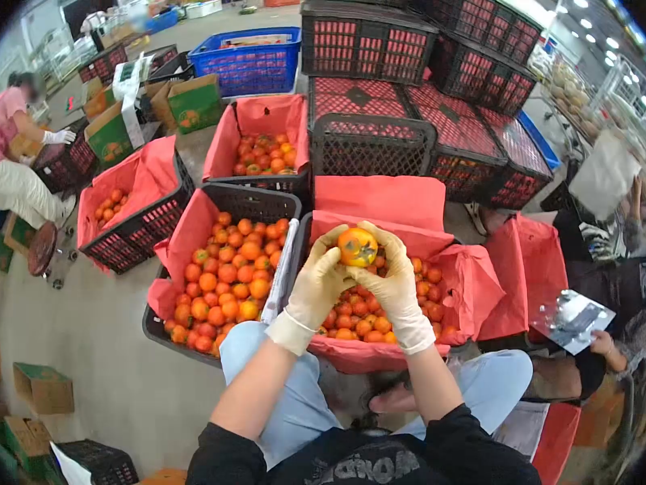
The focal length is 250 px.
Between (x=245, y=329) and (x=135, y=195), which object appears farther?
(x=135, y=195)

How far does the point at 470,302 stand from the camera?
58.0cm

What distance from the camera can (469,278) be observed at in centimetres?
61.2

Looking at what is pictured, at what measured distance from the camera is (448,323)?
663 millimetres

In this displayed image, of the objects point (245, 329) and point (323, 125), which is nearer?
point (245, 329)

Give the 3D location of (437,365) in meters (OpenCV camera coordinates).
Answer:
(0.185, 0.196, 0.335)

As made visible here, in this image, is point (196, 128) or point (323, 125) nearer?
point (323, 125)

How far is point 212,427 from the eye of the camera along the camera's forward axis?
0.861 feet

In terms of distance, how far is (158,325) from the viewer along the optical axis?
546 millimetres

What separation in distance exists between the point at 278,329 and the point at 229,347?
0.127 meters

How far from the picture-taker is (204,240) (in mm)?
782

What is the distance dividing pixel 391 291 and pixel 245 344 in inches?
9.37

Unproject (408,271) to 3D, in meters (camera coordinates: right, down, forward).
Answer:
(0.122, 0.041, 0.341)

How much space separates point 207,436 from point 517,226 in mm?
1058

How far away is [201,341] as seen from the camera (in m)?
0.563

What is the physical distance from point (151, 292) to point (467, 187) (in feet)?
3.534

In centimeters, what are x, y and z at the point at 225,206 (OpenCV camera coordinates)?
(-32.7, -12.3, 79.0)

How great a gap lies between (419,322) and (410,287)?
0.055 meters

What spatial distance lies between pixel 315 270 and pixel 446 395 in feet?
1.001

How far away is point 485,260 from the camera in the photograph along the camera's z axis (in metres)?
0.633

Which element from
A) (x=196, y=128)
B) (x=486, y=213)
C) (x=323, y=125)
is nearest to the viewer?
(x=323, y=125)

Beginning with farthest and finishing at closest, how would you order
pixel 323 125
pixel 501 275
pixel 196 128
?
pixel 196 128
pixel 501 275
pixel 323 125

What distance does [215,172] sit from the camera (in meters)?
0.765
